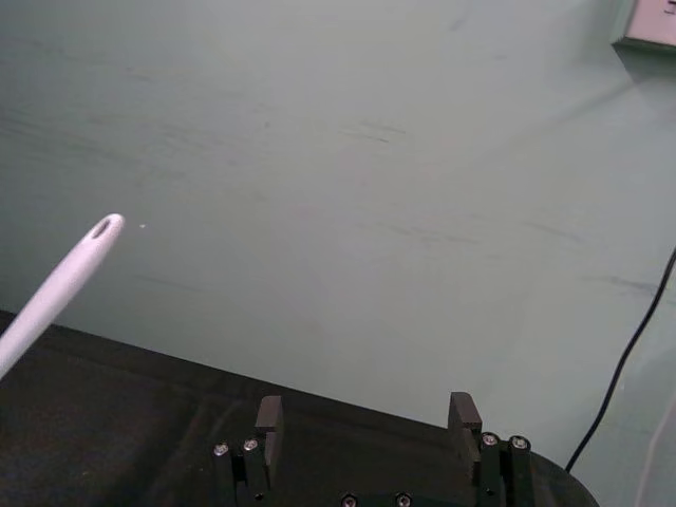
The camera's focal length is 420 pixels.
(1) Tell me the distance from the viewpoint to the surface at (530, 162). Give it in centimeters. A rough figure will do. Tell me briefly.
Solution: The distance from the camera to the surface at (530, 162) is 63 centimeters.
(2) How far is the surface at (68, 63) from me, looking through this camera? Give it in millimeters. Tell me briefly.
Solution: From the viewpoint of this photo, the surface at (68, 63) is 656 millimeters away.
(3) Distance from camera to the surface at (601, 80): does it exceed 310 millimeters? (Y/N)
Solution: Y
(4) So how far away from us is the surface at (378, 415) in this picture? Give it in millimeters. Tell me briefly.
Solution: The surface at (378, 415) sits 402 millimeters from the camera.
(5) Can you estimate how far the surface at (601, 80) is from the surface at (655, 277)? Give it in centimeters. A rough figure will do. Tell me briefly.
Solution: The surface at (601, 80) lies at a distance from the surface at (655, 277) of about 32 centimeters.
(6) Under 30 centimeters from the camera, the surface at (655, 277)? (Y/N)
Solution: N
